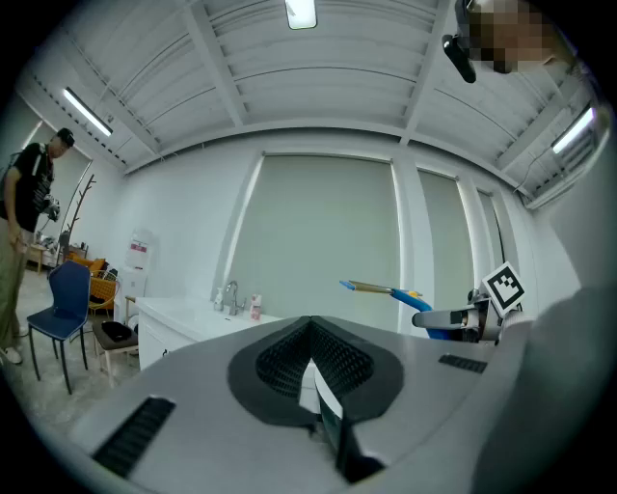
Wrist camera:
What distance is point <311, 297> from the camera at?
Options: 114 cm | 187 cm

114 cm

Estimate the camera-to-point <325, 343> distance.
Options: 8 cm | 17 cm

8 cm

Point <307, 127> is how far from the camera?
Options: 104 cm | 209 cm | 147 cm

147 cm

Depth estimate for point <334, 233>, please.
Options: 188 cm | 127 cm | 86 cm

127 cm

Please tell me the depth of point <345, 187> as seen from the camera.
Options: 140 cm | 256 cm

140 cm

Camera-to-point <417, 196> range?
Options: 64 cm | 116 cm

116 cm

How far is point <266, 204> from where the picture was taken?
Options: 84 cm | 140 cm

140 cm

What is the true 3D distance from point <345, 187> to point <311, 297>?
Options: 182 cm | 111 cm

111 cm

